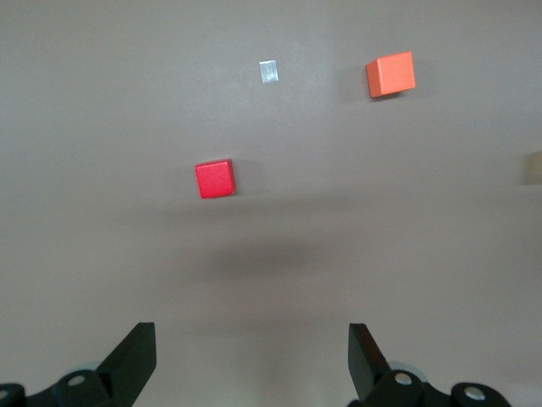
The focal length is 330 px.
**From the camera's view, can you rule out the red block seen at column 215, row 177 being to the right of the orange-red cube seen at column 390, row 74?**
yes

**Which of the orange-red cube seen at column 390, row 74 or the red block seen at column 215, row 177 sits with a smaller gap to the image's lower border?**
the red block

**Fill the blank with left or right so the sentence is correct for the camera view: 'The gripper is not to the ___ of the red block seen at column 215, row 177.'**
left

